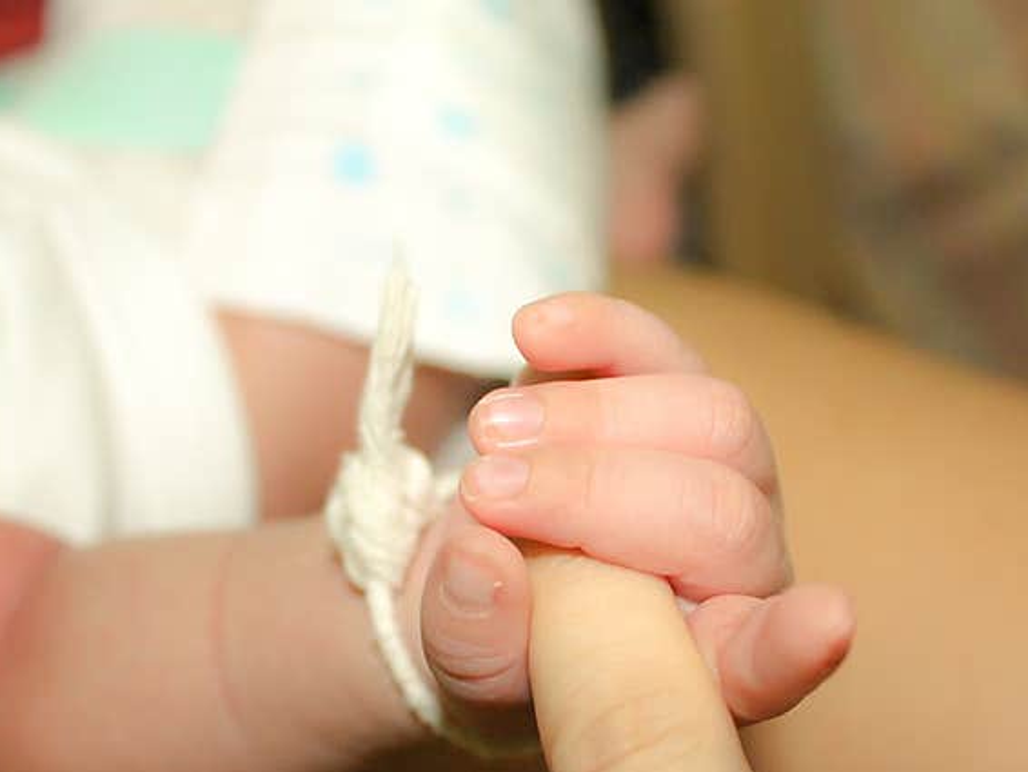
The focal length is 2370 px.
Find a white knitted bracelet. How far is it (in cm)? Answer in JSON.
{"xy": [396, 511], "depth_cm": 29.3}
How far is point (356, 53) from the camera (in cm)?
39.4
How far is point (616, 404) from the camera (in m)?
0.27
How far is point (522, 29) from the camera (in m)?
0.41
